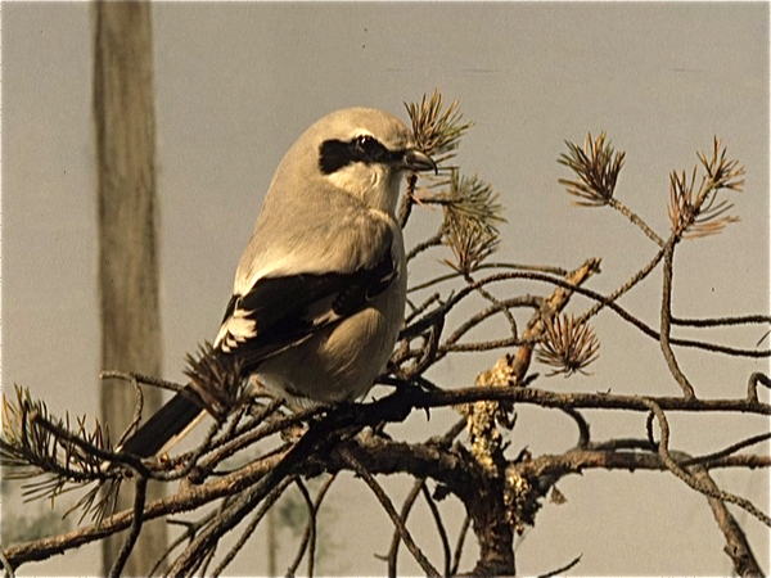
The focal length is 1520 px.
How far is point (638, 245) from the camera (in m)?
0.729
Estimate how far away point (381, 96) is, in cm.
72.6
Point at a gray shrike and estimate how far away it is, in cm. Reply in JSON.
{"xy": [315, 272], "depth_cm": 58.4}
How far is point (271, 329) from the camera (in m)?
0.553
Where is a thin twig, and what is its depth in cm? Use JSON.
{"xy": [668, 323], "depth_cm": 52.6}
